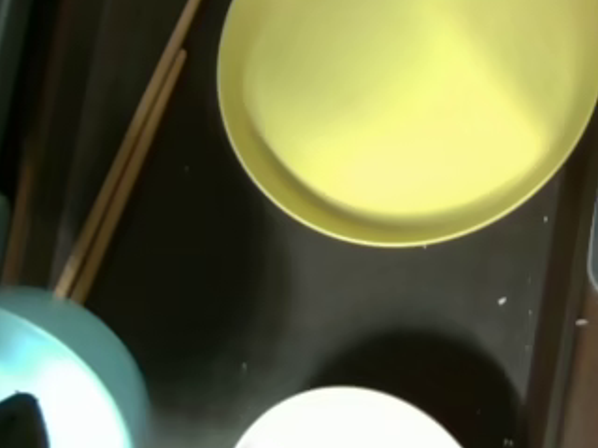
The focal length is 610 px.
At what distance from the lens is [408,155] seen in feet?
0.987

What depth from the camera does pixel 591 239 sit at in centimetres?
26.8

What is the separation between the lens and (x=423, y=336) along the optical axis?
291 millimetres

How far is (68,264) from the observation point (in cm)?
35.9

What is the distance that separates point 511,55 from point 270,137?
12.8 centimetres

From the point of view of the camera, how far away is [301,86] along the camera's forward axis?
1.058 feet

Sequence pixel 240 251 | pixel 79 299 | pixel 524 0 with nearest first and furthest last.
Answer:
1. pixel 524 0
2. pixel 240 251
3. pixel 79 299

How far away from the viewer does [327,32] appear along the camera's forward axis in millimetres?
320

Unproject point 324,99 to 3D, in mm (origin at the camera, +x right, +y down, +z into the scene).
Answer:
(13, -65, 318)

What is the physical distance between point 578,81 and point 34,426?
263 mm

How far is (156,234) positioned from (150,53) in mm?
106

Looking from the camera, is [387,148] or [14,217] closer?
[387,148]

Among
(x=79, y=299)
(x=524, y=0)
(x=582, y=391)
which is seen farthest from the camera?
(x=79, y=299)

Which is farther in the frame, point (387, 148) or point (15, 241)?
point (15, 241)

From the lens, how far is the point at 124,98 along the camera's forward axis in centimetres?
35.9

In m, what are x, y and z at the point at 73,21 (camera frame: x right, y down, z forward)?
(-0.137, -0.124, 0.375)

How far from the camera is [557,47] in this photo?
28.0 cm

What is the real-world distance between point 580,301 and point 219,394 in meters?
0.186

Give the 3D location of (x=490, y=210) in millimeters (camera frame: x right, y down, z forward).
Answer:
(89, -7, 280)

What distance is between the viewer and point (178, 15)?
35.2 cm

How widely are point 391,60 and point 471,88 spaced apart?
4.3 cm

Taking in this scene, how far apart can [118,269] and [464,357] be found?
196 mm

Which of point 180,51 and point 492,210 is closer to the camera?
point 492,210
